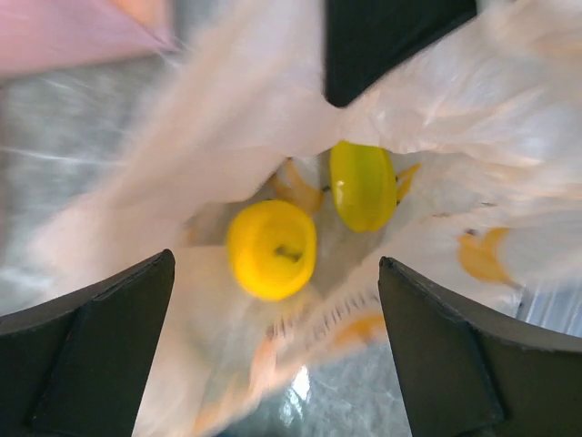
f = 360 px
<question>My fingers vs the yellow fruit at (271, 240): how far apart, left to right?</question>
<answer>Left by 1 cm</answer>
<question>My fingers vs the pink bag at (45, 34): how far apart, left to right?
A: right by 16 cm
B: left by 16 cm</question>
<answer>B</answer>
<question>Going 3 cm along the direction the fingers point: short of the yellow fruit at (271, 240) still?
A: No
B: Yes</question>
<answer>B</answer>
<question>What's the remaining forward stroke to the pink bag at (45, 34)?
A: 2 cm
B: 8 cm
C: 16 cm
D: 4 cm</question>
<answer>C</answer>
